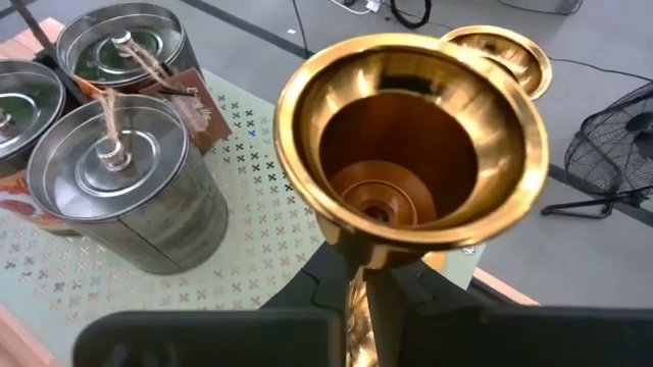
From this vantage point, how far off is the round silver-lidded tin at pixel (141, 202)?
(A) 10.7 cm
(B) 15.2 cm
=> (B)
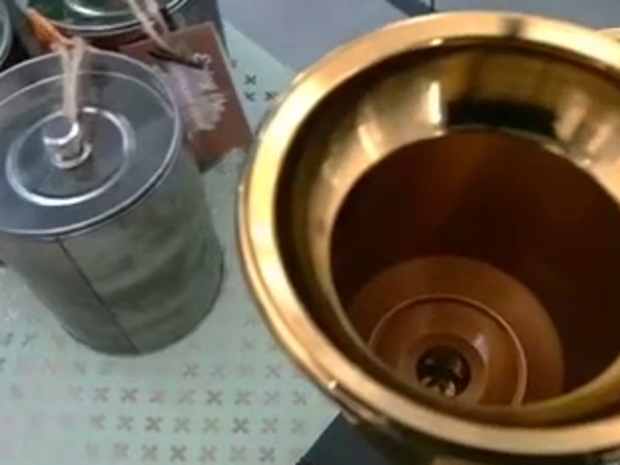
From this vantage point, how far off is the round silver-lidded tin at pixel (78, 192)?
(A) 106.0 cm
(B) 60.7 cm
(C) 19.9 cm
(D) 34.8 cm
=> (C)
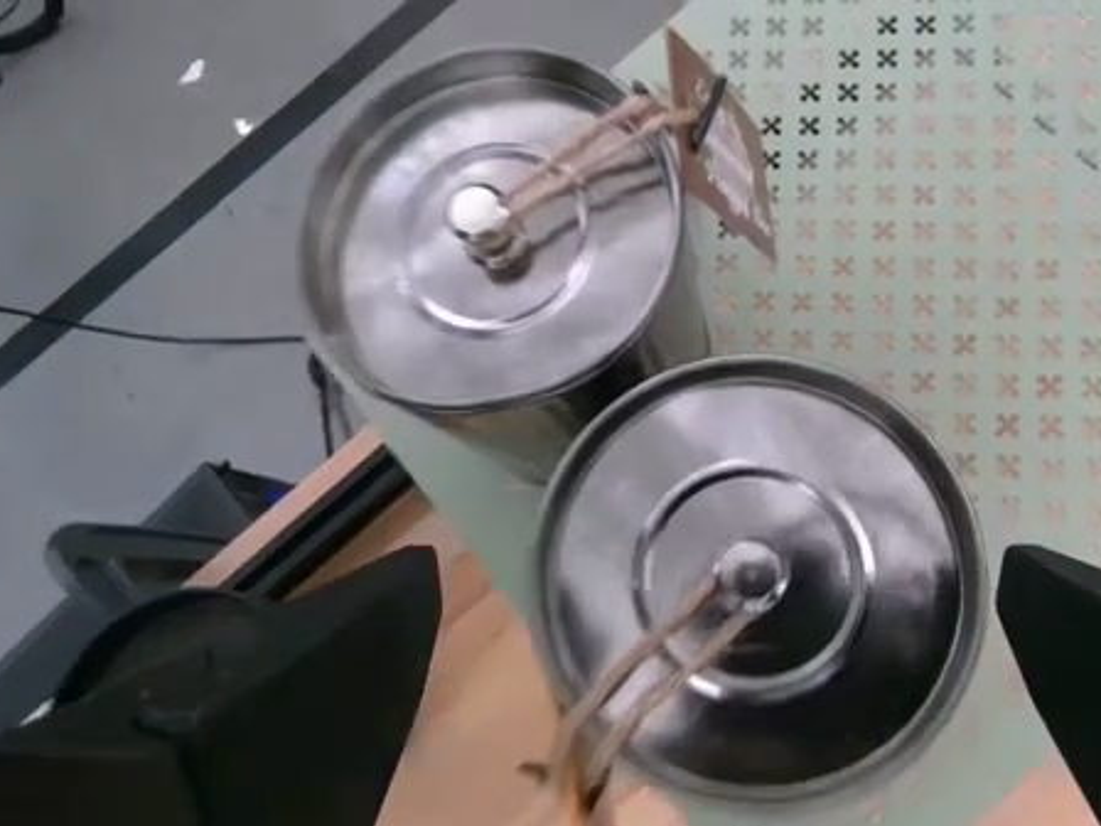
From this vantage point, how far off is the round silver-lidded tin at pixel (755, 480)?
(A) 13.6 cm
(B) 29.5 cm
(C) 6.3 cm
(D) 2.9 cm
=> (A)
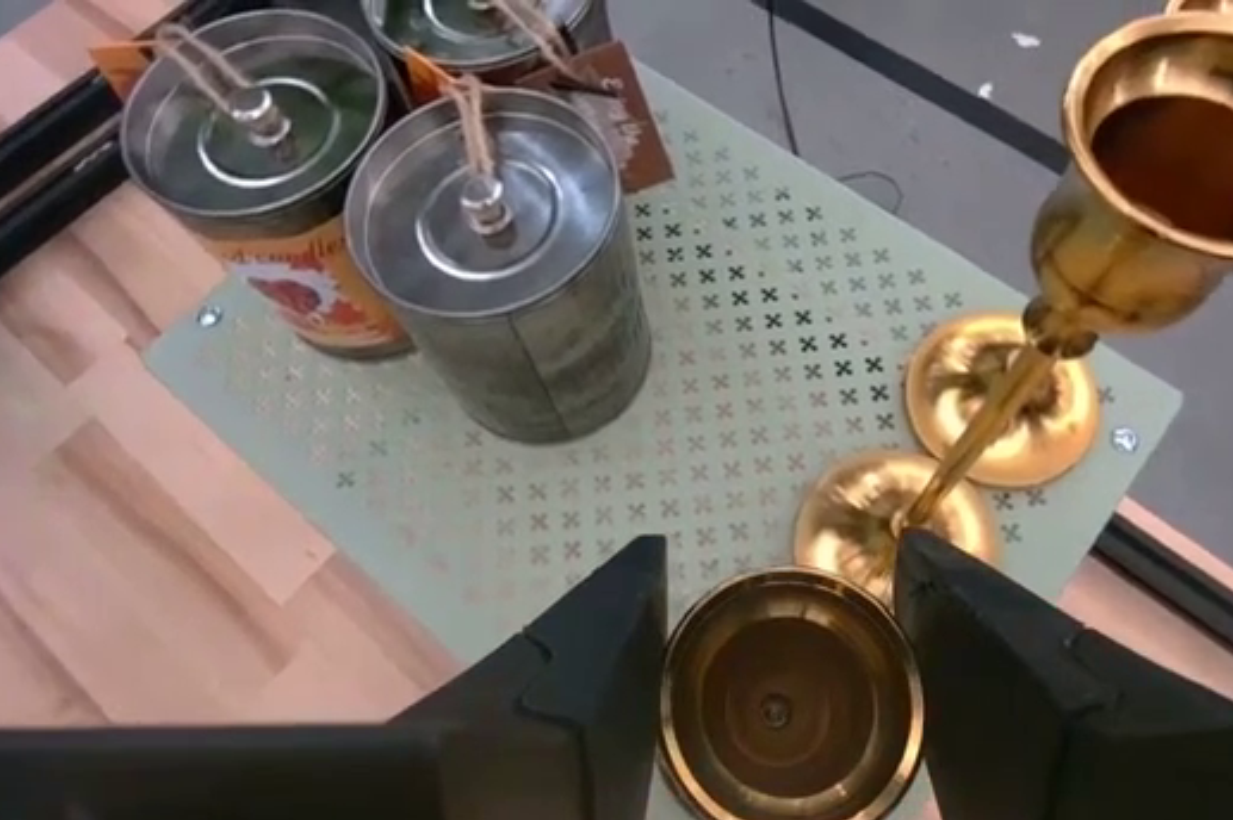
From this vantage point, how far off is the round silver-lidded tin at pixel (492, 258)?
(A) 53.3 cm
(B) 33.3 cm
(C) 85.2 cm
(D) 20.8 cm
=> (D)
